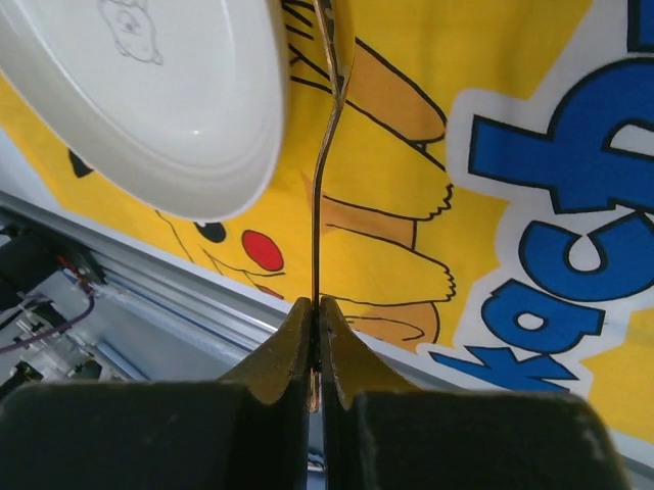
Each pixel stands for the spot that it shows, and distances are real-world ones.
How far apart, point to point, are pixel (x=79, y=201) and pixel (x=140, y=212)?

98mm

How far apart, point to point, are pixel (x=375, y=28) and pixel (x=387, y=349)?

193mm

How far apart, point to point, are pixel (x=185, y=180) and pixel (x=619, y=56)?

201mm

Tell me how far into the scene pixel (x=140, y=212) sits, measured from the camera.

313mm

If you measured from the camera, would pixel (x=185, y=180) or pixel (x=79, y=201) be closer?

Pixel (x=185, y=180)

What depth would a depth sensor at the camera report for pixel (x=387, y=349)?

261mm

